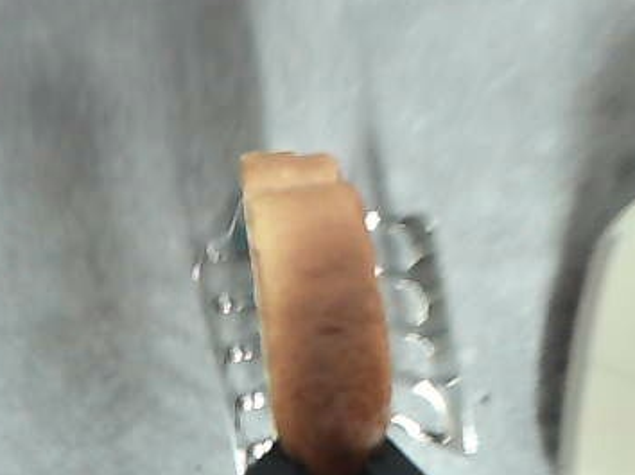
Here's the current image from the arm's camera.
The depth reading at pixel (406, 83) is 315 millimeters.
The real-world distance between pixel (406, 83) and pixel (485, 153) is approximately 42 millimeters.
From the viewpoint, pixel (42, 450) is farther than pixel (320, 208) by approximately 170 millimeters.
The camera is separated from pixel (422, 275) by 319 millimeters.
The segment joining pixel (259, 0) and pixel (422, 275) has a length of 119 millimeters.
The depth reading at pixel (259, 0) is 299 millimeters.
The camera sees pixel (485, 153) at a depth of 324 millimeters.
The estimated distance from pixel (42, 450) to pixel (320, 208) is 211 millimeters.
